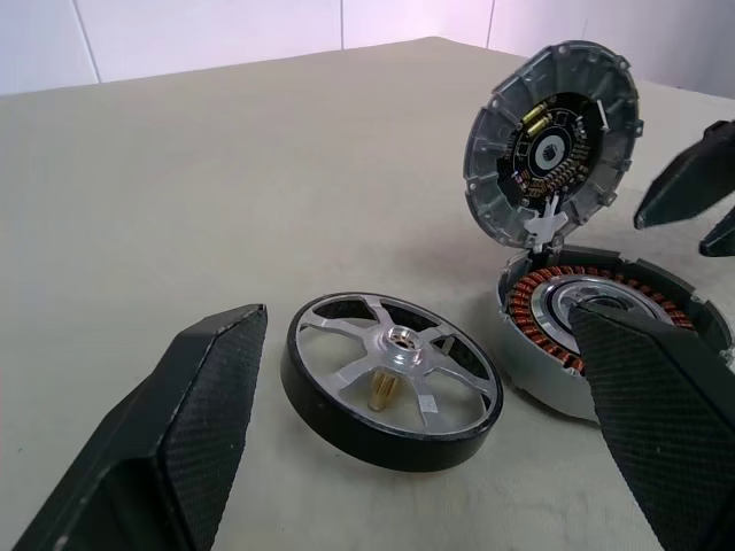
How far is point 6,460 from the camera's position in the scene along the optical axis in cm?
15.3

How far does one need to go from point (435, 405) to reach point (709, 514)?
10.5 centimetres

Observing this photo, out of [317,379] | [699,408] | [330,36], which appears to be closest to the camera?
[699,408]

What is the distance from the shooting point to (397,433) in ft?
0.433

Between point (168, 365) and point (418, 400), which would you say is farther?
point (418, 400)

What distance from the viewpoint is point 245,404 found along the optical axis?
0.285ft

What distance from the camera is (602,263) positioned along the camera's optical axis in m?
0.211

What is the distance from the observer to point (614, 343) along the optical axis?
0.275ft

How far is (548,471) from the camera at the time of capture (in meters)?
0.155

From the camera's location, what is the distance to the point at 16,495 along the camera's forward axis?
144 millimetres

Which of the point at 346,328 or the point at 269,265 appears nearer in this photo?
the point at 346,328

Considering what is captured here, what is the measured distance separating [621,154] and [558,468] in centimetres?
13.0

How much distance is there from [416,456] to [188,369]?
8.9 centimetres

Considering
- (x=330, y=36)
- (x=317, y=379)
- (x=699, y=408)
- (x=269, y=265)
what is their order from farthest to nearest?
(x=330, y=36)
(x=269, y=265)
(x=317, y=379)
(x=699, y=408)

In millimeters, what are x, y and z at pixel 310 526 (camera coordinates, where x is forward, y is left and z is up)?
(138, 18, -76)

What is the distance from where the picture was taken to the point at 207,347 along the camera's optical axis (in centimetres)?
7.1

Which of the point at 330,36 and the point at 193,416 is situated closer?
the point at 193,416

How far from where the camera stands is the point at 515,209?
198mm

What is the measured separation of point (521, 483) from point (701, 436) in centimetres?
9.9

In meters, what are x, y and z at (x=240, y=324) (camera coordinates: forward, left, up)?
(0.087, 0.025, -0.009)

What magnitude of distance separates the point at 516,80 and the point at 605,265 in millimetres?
98

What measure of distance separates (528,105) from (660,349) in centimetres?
12.9

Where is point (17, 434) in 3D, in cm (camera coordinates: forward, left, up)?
(16.2, 12.8, -5.7)
